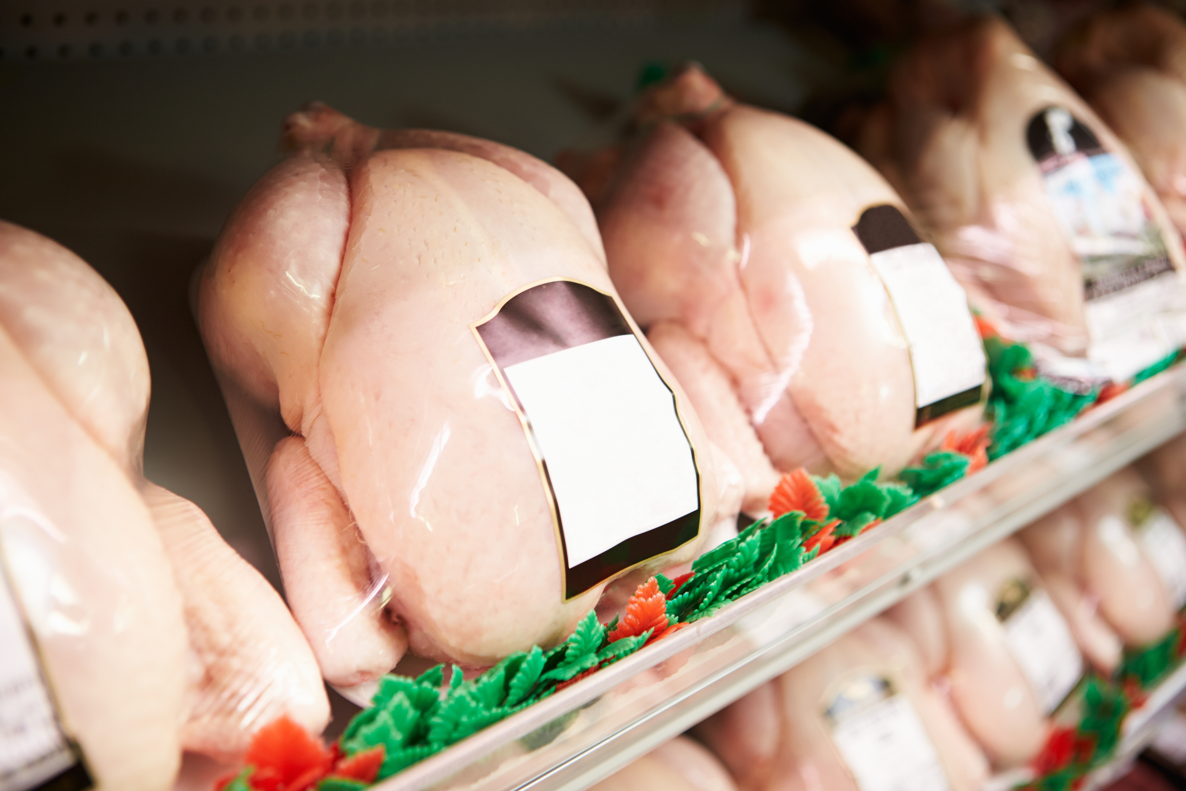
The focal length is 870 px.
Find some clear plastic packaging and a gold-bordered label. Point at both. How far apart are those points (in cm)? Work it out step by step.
Clear plastic packaging: pixel (444, 399), depth ≈ 33.1 cm
Gold-bordered label: pixel (567, 337), depth ≈ 35.3 cm
Gap in the image plane ≈ 5.2 cm
Depth gap = 35.3 − 33.1 = 2.2 cm
Straight-line distance = √(gap in the image plane² + depth gap²) = √(5.2² + 2.2²) = 5.6 cm
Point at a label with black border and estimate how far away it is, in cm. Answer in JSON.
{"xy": [594, 428], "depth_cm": 34.4}
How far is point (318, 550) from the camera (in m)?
0.334
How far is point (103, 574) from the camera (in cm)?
27.0
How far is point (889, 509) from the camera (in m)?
0.443
